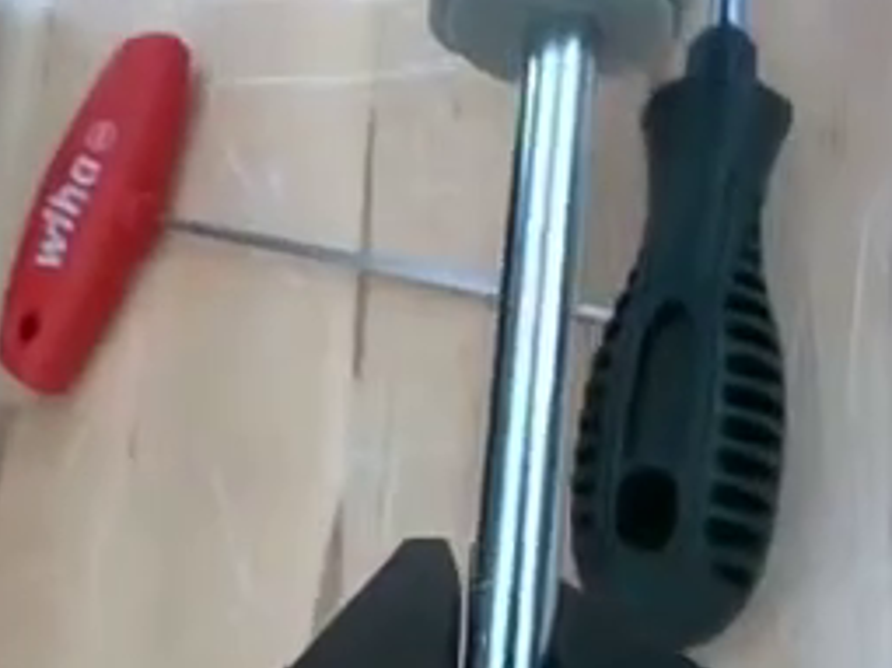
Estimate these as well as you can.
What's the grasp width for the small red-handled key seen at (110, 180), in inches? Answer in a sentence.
Measured across, the small red-handled key seen at (110, 180) comes to 1.1in.
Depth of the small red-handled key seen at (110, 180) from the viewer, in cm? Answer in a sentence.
Measured from the camera, the small red-handled key seen at (110, 180) is 22.5cm away.
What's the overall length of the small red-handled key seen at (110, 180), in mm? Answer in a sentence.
In the real world, the longest dimension of the small red-handled key seen at (110, 180) is about 77mm.
